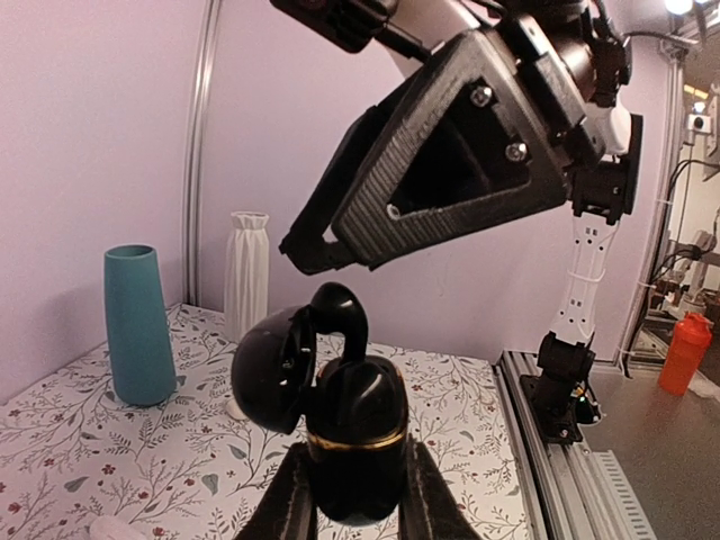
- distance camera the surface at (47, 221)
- 445 millimeters.
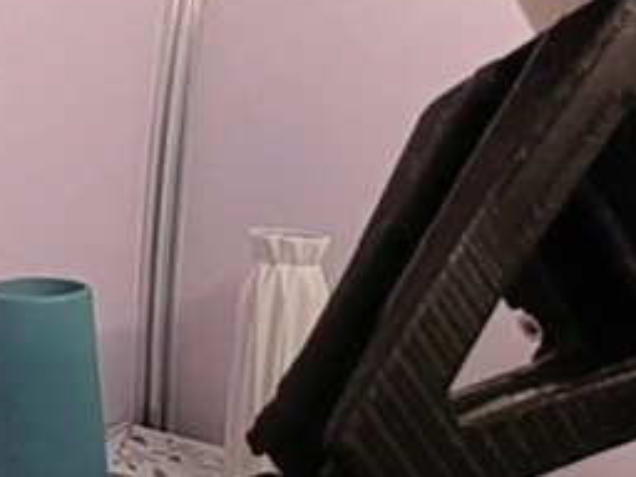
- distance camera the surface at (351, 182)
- 845 millimeters.
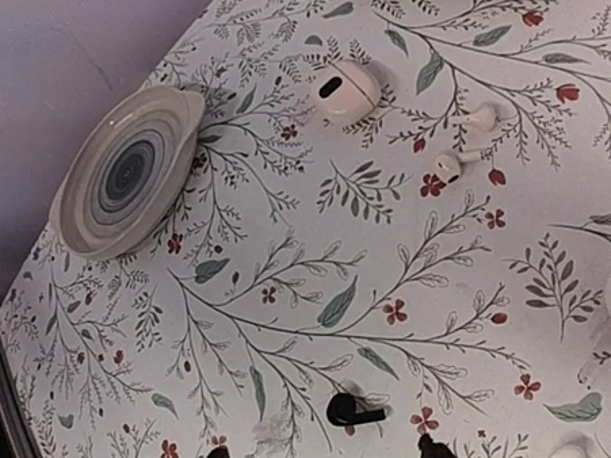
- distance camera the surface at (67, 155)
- 558 millimeters.
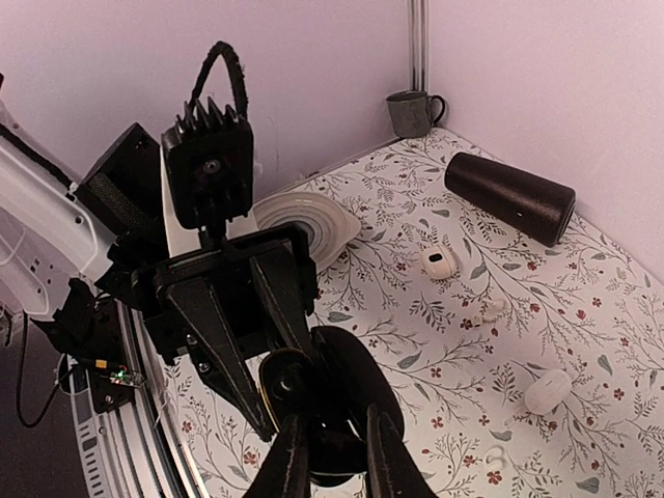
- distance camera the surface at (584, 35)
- 361 millimeters.
